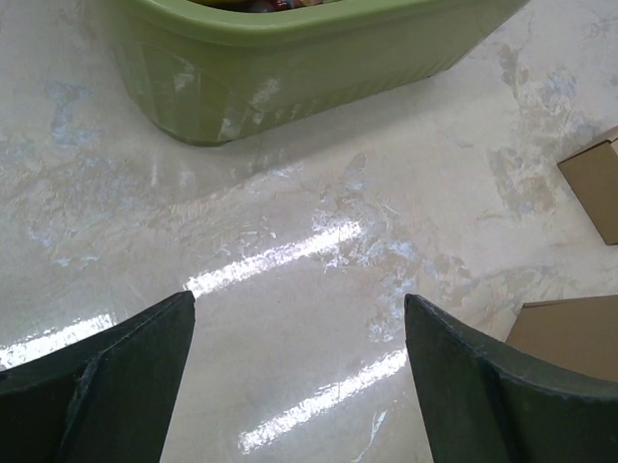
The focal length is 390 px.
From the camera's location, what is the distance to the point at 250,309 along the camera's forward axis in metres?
0.303

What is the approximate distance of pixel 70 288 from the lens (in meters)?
0.272

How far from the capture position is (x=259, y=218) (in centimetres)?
32.4

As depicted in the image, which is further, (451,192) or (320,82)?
(451,192)

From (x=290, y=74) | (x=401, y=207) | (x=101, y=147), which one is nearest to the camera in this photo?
(x=290, y=74)

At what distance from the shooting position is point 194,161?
1.049ft

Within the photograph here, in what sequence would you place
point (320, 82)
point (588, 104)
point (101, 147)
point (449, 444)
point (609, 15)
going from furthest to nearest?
point (609, 15), point (588, 104), point (101, 147), point (320, 82), point (449, 444)

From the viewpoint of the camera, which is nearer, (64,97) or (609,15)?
(64,97)

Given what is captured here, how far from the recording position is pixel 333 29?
19.3 centimetres

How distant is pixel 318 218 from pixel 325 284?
0.056 m

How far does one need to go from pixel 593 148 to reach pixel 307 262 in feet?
1.085

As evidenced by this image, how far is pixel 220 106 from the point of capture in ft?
0.812

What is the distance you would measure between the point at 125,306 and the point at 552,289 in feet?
1.316

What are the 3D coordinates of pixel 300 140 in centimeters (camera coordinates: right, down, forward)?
(-0.8, -8.1, 35.3)

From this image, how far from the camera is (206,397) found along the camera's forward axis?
10.98 inches

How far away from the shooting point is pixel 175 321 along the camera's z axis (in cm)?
12.8

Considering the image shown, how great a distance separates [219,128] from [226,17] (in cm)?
11.9

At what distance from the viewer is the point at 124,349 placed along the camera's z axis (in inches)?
3.71

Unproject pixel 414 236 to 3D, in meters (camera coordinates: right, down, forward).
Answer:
(0.099, 0.004, 0.363)

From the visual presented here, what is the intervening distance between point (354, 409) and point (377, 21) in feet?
0.893

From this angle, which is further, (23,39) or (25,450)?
(23,39)

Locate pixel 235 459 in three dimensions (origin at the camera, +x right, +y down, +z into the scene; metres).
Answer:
(-0.052, 0.162, 0.274)

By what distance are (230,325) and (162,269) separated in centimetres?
6.6
